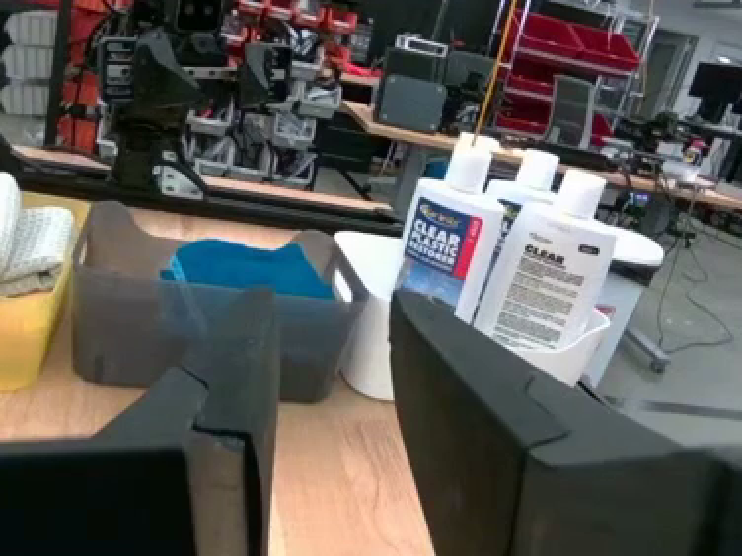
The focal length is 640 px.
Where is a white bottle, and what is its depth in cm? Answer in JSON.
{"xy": [549, 271], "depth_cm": 45.0}
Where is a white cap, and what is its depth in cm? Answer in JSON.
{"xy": [581, 190], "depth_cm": 44.8}
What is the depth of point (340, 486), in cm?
36.2
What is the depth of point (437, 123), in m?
2.430
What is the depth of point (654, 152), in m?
2.752
